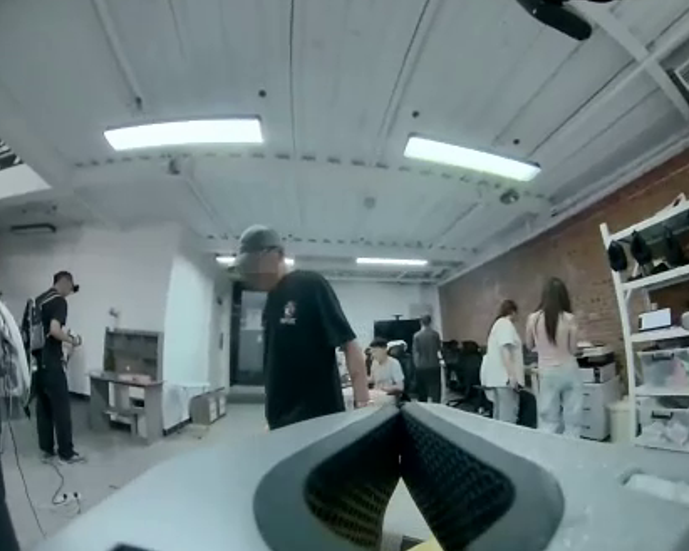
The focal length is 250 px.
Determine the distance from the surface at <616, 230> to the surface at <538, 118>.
That's roughly 1.6 metres.
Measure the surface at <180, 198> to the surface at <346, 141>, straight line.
Around 2.4 metres.
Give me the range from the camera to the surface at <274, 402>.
That's 1.0 metres.
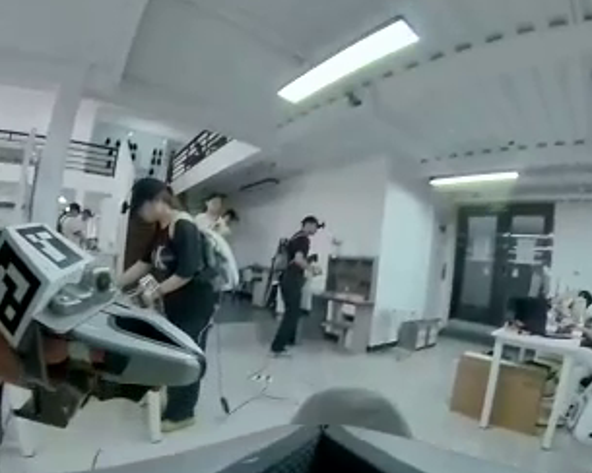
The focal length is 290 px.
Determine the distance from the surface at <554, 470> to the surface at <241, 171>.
That's roughly 5.9 metres.
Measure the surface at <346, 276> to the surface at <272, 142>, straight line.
Around 2.3 metres.
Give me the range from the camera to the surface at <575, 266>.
That's 3.7 metres.
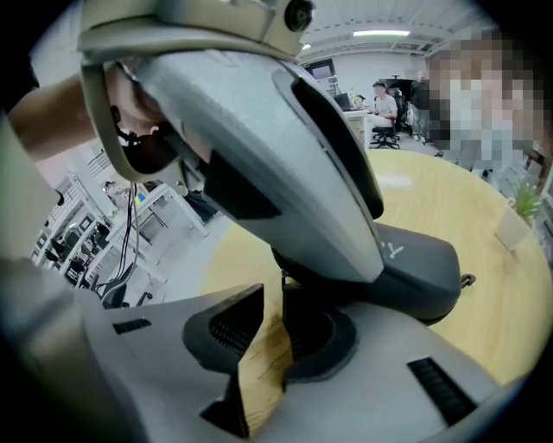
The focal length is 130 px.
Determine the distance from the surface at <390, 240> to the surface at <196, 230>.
That's roughly 2.2 metres.
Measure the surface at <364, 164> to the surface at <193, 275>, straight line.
Around 1.6 metres.
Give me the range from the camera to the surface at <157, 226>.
That's 2.3 metres.
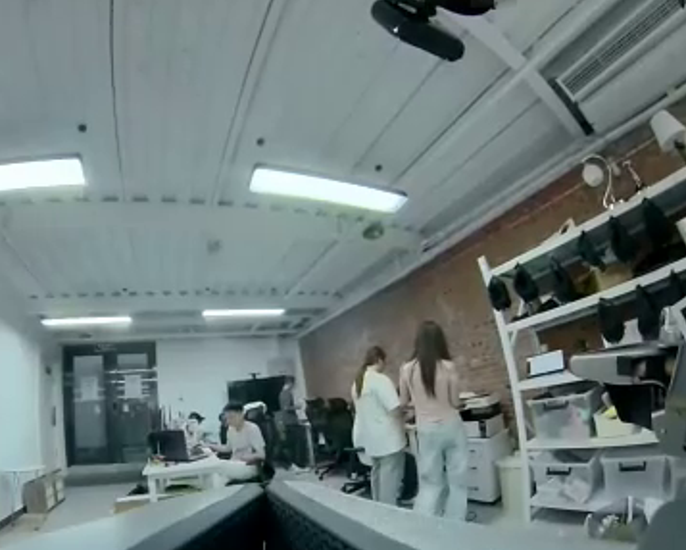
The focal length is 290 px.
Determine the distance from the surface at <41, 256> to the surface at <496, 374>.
That's roughly 5.1 metres.
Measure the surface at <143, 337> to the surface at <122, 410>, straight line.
Around 1.4 metres.
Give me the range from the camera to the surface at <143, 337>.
That's 4.3 metres.
